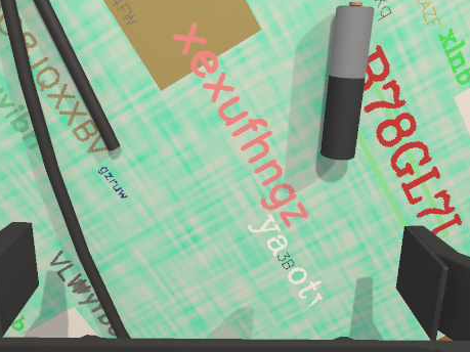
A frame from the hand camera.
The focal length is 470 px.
My fingers vs the point at (278, 173): how far apart, left to right, in centimetres?
1.9 right
Is the tool tip left of the battery at pixel (346, 80)?
yes
Gripper needs to go left or right to reach the point at (288, 192)?
right
Would the point at (278, 173) remain out ahead of the end effector after it moves 2 centimeters forward?
yes
What advance is still needed to bring the fingertips level with the battery at pixel (346, 80), in centimetres? Leave out the unit.
2.0
